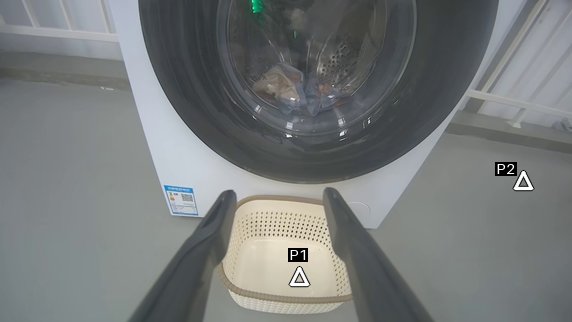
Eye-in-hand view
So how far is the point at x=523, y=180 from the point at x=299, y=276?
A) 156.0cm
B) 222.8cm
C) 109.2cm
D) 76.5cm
C) 109.2cm
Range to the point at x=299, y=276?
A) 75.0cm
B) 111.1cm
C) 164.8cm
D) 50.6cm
D) 50.6cm
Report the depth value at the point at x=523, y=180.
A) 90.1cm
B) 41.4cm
A) 90.1cm
